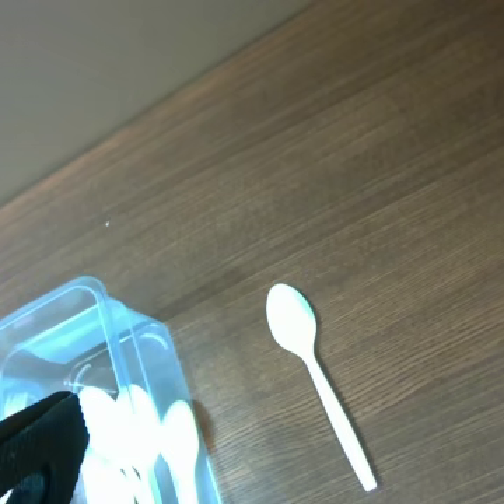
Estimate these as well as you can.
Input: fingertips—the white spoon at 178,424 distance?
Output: 29.9 centimetres
